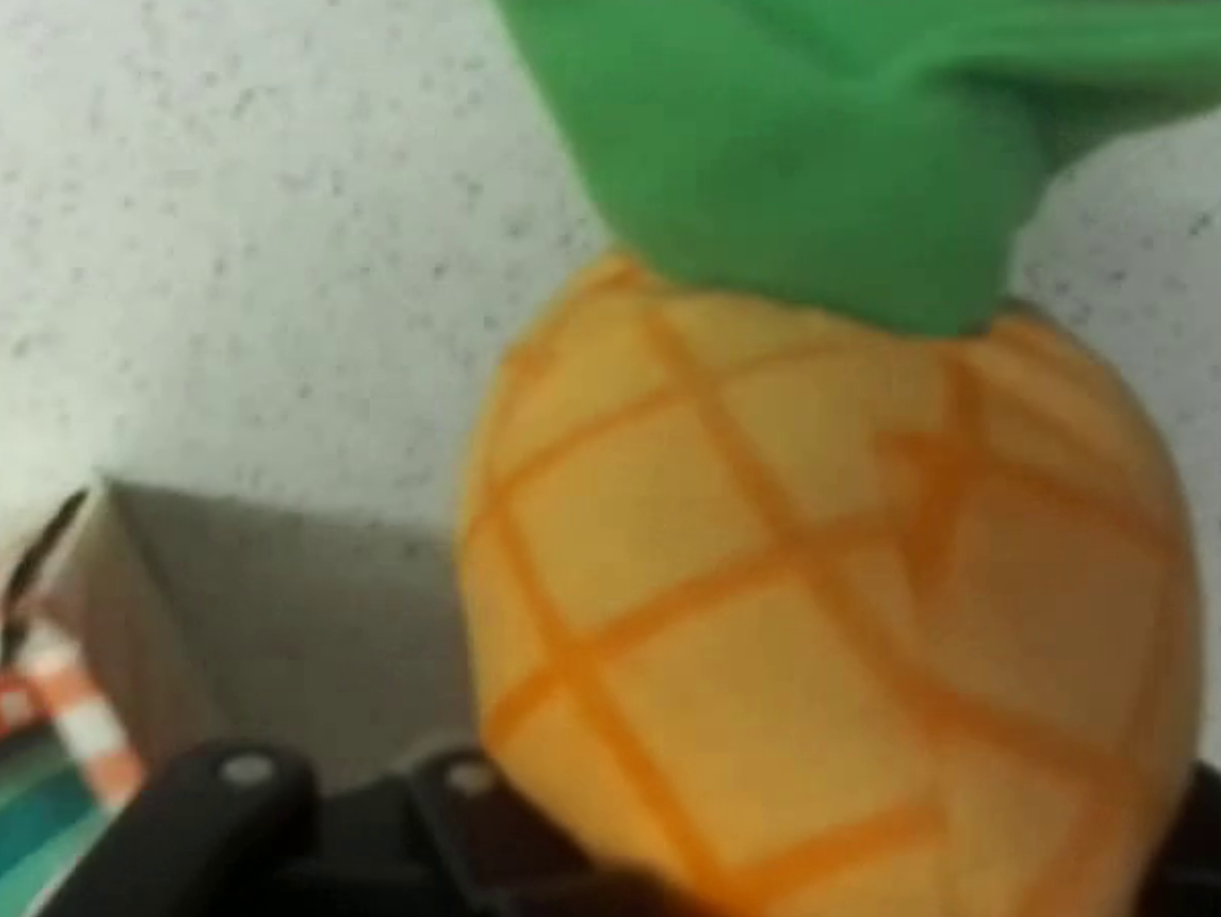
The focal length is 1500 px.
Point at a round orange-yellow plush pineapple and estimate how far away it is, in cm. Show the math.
Position in the image: (829, 576)
Edge pixels: (467, 610), (1195, 708)
Apparent span = √((1195 - 467)² + (708 - 610)²) = 735 px
Physical span ≈ 5.8 cm
Distance = focal length × physical span / apparent span = 1500 × 5.8 / 735 = 11.8 cm
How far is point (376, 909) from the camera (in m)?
0.11
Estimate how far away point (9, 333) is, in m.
0.23
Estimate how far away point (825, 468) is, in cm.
11.8
